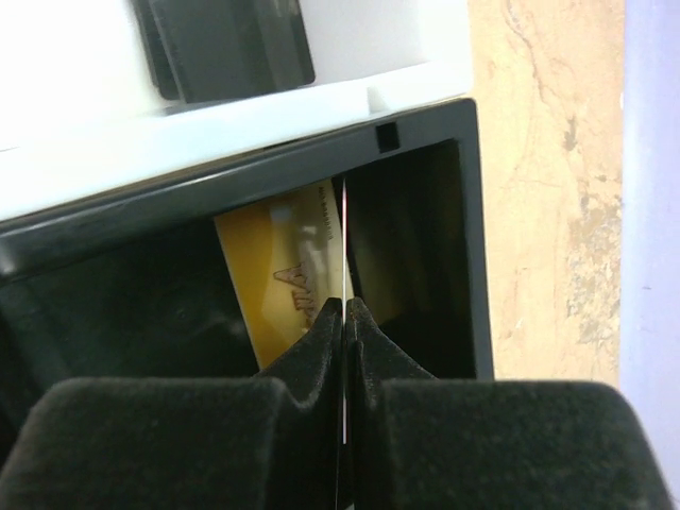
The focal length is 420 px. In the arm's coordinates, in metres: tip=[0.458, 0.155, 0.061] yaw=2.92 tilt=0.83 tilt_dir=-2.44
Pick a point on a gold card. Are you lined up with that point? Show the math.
Gold card: pixel (282, 282)
Spot straight below the gripper: (289, 275)
Offset right in the image: about -0.002 m
Offset up in the image: about -0.003 m
Image right, in the arm's axes = (cos(yaw), sin(yaw)) = (cos(2.92), sin(2.92)) = (-0.976, 0.220)
Image up, in the arm's axes = (-sin(yaw), cos(yaw)) = (-0.220, -0.976)
Move = offset right * image right + offset up * image up = -0.002 * (-0.976, 0.220) + (-0.003) * (-0.220, -0.976) = (0.003, 0.002) m
Goal = tip + move = (0.458, 0.155) + (0.003, 0.002) = (0.461, 0.157) m
Length of the move = sqrt(0.003^2 + 0.002^2) = 0.004 m
Lined up (within 0.02 m)? 0.004 < 0.02, so yes
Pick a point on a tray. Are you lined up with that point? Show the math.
Tray: pixel (480, 234)
Spot straight below the gripper: (289, 275)
Offset right in the image: about 0.034 m
Offset up in the image: about 0.026 m
Image right, in the arm's axes = (cos(yaw), sin(yaw)) = (cos(2.92), sin(2.92)) = (-0.976, 0.220)
Image up, in the arm's axes = (-sin(yaw), cos(yaw)) = (-0.220, -0.976)
Move = offset right * image right + offset up * image up = 0.034 * (-0.976, 0.220) + 0.026 * (-0.220, -0.976) = (-0.039, -0.018) m
Goal = tip + move = (0.458, 0.155) + (-0.039, -0.018) = (0.419, 0.137) m
Length of the move = sqrt((-0.039)^2 + (-0.018)^2) = 0.043 m
Lined up (within 0.02 m)? 0.043 >= 0.02, so no
